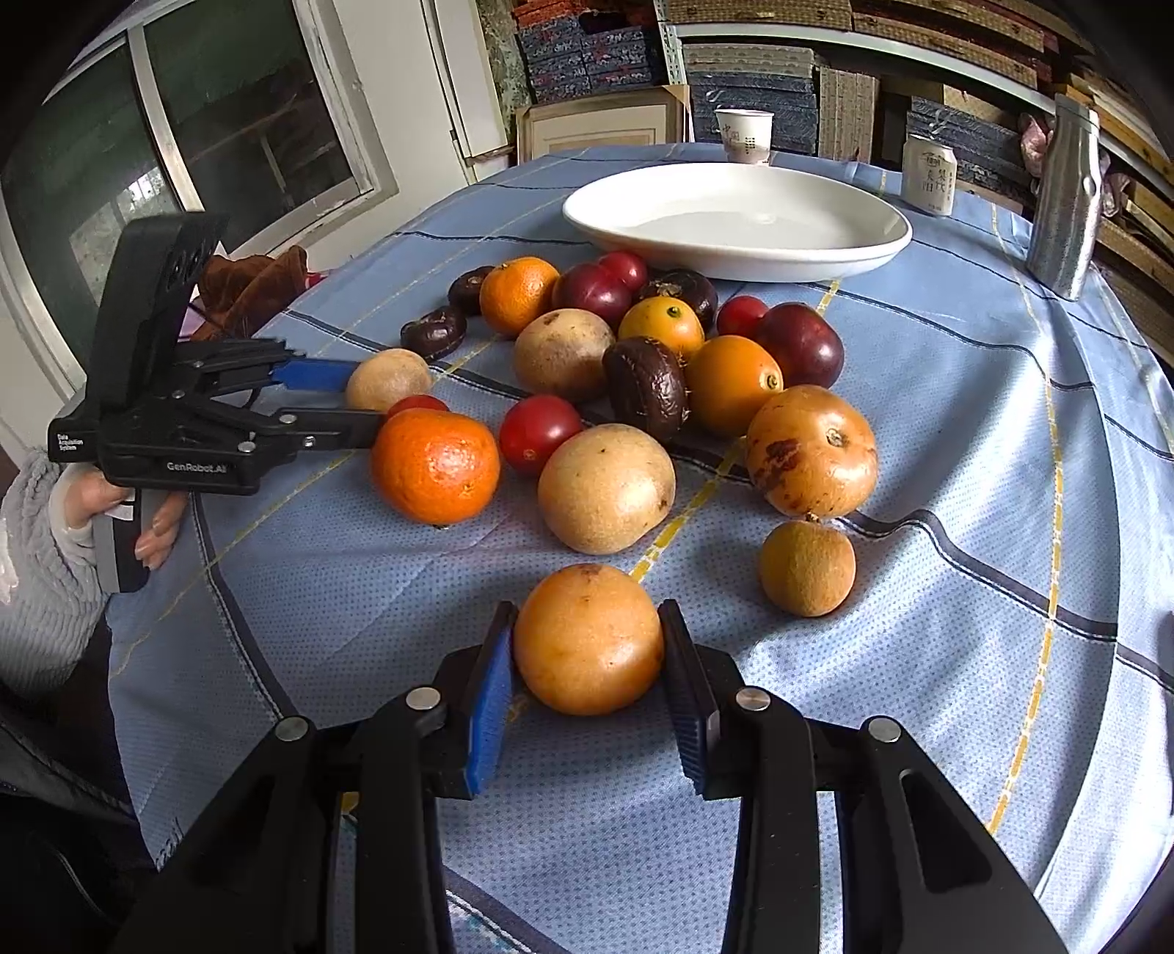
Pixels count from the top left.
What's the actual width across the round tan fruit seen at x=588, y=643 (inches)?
1.4 in.

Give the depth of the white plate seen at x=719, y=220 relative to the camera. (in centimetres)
30.4 cm.

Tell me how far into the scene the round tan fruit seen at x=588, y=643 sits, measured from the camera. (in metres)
0.098 m.

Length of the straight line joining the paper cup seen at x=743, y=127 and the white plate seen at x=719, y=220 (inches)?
9.1 in.

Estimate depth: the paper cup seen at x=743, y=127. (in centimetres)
37.0 cm.

